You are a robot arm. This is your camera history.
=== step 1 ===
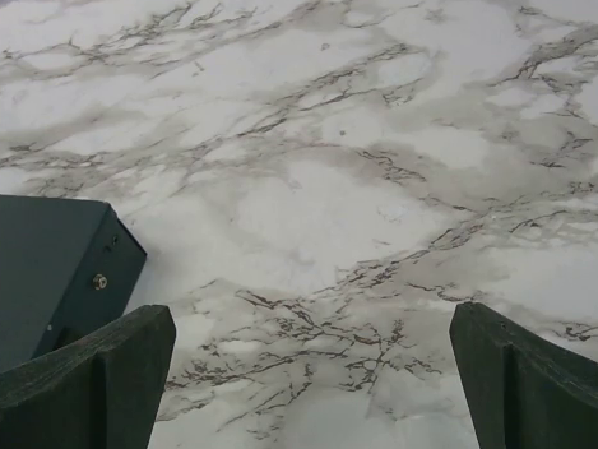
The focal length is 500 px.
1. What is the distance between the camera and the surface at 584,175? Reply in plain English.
Looking through the camera, the surface at 584,175 is about 24.4 centimeters away.
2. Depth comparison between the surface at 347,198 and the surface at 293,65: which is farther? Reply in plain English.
Between the surface at 293,65 and the surface at 347,198, the one that lies farther from the camera is the surface at 293,65.
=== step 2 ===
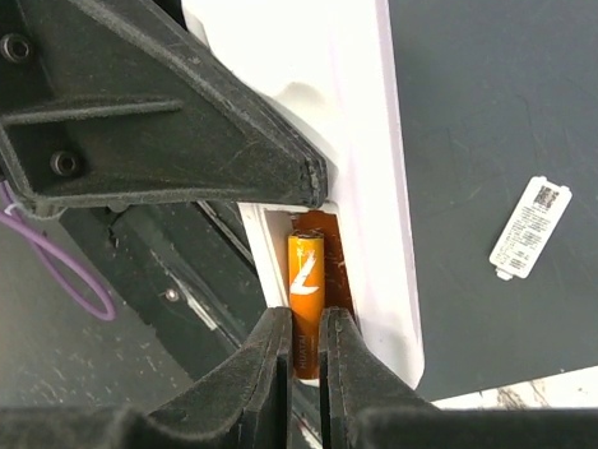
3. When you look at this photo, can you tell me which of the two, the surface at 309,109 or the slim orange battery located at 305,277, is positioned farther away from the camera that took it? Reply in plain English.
Of the two, the surface at 309,109 and the slim orange battery located at 305,277, the farther is the slim orange battery located at 305,277.
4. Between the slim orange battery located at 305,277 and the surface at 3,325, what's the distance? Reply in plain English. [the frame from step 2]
The real-world distance between the slim orange battery located at 305,277 and the surface at 3,325 is approximately 53.8 centimeters.
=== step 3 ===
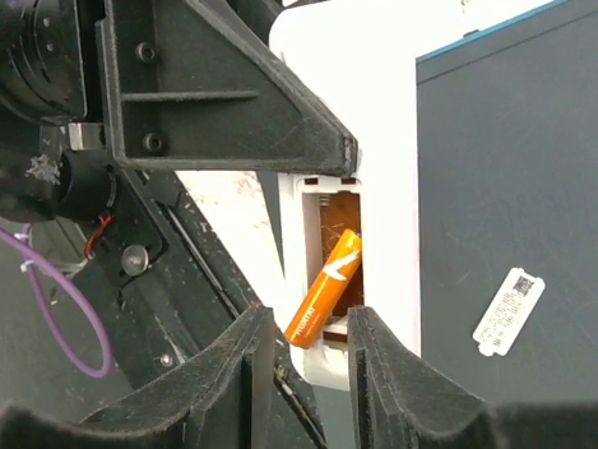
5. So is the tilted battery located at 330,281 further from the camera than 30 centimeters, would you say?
no
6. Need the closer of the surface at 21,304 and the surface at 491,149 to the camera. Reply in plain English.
Between the surface at 21,304 and the surface at 491,149, the one more in the foreground is the surface at 491,149.
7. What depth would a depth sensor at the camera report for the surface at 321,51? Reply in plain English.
In this image, the depth of the surface at 321,51 is roughly 15.7 centimeters.
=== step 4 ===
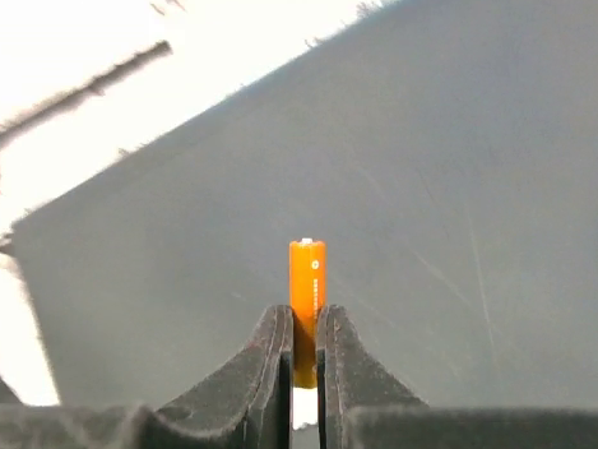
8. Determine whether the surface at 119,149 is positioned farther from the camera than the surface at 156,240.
yes
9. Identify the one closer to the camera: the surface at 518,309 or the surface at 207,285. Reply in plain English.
Between the surface at 518,309 and the surface at 207,285, the one more in the foreground is the surface at 518,309.
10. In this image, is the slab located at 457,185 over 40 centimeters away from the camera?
no
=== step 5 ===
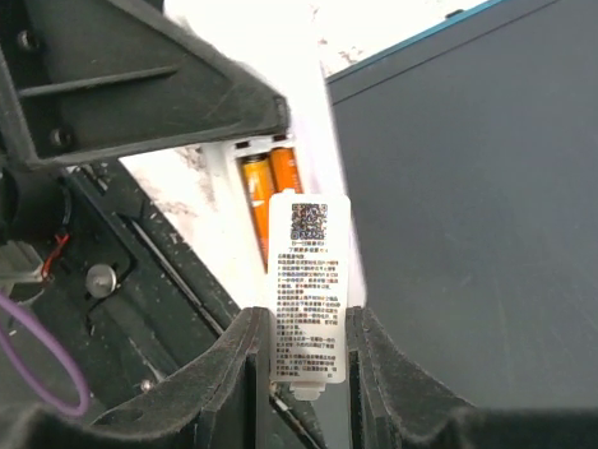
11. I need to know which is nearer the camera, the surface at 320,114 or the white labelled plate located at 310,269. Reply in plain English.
Weighing the surface at 320,114 against the white labelled plate located at 310,269 for camera distance, the nearer is the white labelled plate located at 310,269.
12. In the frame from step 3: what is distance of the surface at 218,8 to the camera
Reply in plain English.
Along the camera's viewing axis, the surface at 218,8 is 16.3 centimeters out.
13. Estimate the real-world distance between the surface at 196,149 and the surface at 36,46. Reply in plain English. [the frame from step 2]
From the surface at 196,149 to the surface at 36,46 it is 5.0 centimeters.
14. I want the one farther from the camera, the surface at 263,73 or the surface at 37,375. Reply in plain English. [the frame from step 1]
Between the surface at 263,73 and the surface at 37,375, the more distant from the lens is the surface at 263,73.
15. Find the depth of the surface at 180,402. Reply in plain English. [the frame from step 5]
The depth of the surface at 180,402 is 7.8 centimeters.
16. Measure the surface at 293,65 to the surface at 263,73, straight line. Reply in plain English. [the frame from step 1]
The segment joining the surface at 293,65 and the surface at 263,73 has a length of 2.1 centimeters.
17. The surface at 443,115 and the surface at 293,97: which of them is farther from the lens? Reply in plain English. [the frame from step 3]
Measured from the camera, the farther of the surface at 443,115 and the surface at 293,97 is the surface at 443,115.
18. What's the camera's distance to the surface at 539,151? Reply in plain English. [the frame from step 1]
Judging by eye, the surface at 539,151 is 25.8 centimeters from the camera.
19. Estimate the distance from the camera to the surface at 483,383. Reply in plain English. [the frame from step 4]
The estimated depth of the surface at 483,383 from the camera is 24.9 centimeters.
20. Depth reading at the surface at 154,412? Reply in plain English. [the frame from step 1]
The surface at 154,412 sits 13.5 centimeters from the camera.
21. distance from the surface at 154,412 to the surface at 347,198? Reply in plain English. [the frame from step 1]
The Euclidean distance from the surface at 154,412 to the surface at 347,198 measures 15.6 centimeters.
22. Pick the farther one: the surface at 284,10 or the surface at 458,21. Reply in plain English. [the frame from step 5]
Seen from the camera, of the surface at 284,10 and the surface at 458,21 the further one is the surface at 458,21.
